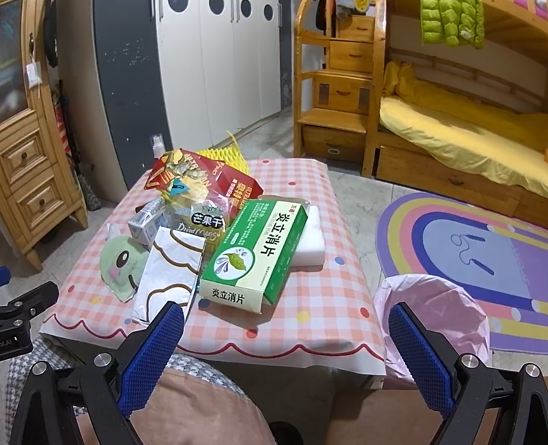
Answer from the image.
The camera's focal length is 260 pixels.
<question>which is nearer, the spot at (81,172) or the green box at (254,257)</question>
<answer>the green box at (254,257)</answer>
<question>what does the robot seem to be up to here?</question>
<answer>probably tidying up the cluttered table</answer>
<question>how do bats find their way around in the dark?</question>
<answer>many bats make high-pitched sounds and listen for the echoes.</answer>
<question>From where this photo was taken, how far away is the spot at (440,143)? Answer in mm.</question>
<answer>1083mm</answer>
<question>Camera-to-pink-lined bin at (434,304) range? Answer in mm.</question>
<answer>491mm</answer>
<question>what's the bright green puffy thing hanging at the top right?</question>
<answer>looks like a puffy jacket or vest</answer>
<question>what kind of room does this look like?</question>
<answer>it looks like a bedroom with a wooden bunk bed and some cabinets.</answer>
